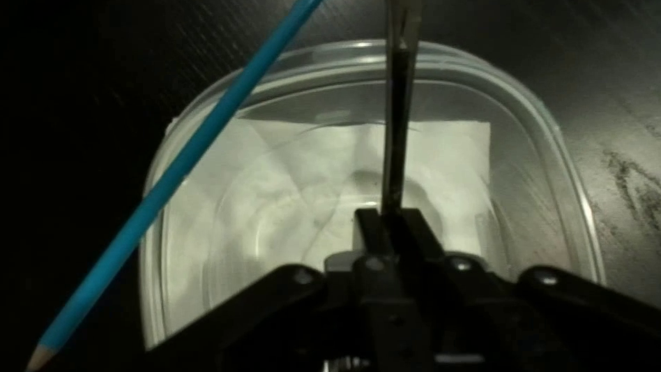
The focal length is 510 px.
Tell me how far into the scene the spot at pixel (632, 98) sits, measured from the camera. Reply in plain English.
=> It's 280 mm away.
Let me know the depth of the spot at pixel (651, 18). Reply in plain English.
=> 288 mm.
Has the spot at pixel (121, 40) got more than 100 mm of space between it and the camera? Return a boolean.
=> true
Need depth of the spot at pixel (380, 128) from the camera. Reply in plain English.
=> 261 mm from the camera.
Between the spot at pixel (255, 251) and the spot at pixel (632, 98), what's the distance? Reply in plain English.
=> Roughly 211 mm in a straight line.
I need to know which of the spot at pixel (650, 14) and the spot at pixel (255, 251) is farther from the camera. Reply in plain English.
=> The farther one is the spot at pixel (650, 14).
